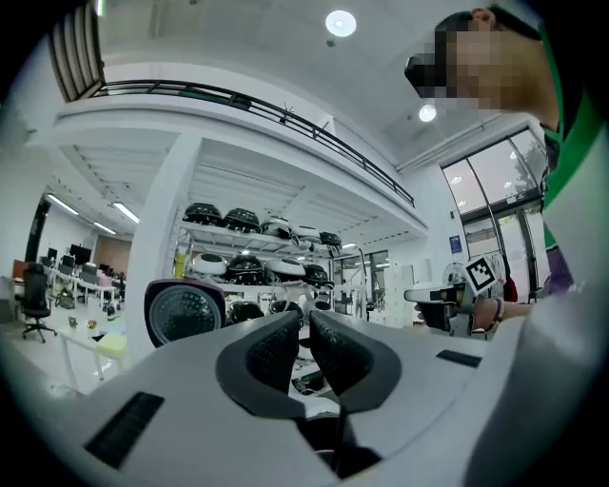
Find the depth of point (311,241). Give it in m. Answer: roughly 1.414 m
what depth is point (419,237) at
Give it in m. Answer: roughly 3.946 m
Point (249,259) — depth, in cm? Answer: roughly 118.2 cm
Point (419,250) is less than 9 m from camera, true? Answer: yep
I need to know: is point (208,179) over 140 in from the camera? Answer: nope
